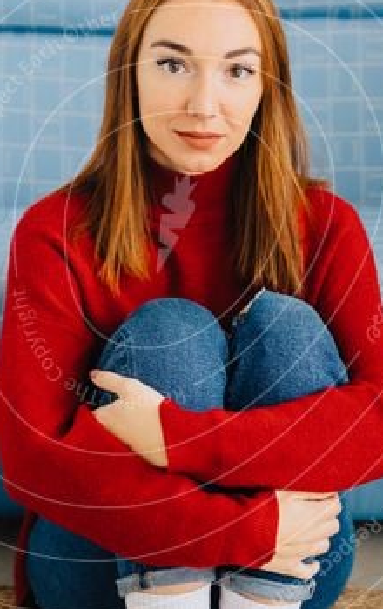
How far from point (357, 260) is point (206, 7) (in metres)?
0.28

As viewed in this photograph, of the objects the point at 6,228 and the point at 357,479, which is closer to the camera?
the point at 357,479

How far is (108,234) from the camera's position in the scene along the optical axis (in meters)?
1.27

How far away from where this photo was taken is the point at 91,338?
1.28 meters

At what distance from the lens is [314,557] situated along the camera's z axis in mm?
1285

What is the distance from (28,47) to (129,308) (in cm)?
80

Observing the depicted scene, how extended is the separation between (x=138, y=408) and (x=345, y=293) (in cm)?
24

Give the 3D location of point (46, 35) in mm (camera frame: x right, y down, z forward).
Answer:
(-215, -399, 1985)

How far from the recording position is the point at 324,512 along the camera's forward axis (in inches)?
47.0

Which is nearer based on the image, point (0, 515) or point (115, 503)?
point (115, 503)

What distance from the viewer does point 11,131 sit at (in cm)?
192

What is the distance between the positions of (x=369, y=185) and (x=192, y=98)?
76 cm

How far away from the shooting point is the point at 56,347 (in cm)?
123

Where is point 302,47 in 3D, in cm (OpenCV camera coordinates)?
(16, -38, 196)

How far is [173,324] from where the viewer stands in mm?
1206

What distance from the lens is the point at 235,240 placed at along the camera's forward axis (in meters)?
1.32

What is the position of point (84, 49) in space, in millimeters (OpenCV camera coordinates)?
(-156, -372, 1957)

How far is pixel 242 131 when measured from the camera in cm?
125

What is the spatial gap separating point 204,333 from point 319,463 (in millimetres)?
154

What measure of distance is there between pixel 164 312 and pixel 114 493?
0.56 ft

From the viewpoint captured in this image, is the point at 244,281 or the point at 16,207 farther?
the point at 16,207
